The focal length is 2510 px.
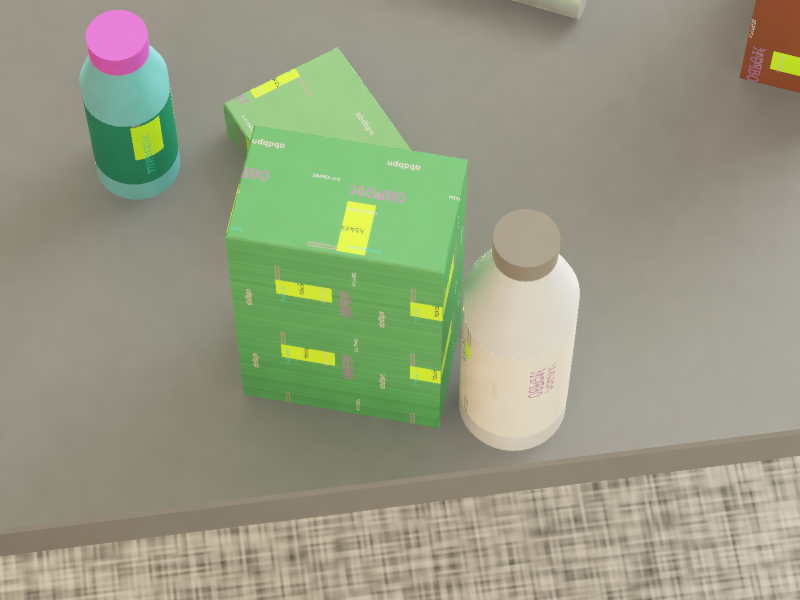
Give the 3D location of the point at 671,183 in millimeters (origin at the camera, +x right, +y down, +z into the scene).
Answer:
(142, -61, 1320)

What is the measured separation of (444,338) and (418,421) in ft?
0.25

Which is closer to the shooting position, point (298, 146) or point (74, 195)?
point (298, 146)

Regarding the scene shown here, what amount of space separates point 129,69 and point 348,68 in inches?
5.60

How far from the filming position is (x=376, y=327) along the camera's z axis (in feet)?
3.84

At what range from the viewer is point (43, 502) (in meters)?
1.23

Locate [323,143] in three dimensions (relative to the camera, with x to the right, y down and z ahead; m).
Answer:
(-0.035, -0.071, 1.146)

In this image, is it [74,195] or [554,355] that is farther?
[74,195]

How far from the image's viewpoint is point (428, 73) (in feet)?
4.44

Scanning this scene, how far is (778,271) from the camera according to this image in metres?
1.29

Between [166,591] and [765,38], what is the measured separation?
805 millimetres

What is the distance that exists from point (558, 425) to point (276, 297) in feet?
0.56

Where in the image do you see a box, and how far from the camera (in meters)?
(347,274), 1.131 meters

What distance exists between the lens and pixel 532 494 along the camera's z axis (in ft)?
6.46

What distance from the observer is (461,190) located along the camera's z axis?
113.6cm

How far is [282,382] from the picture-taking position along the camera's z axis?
1.24m

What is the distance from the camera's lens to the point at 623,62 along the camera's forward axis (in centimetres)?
135.7
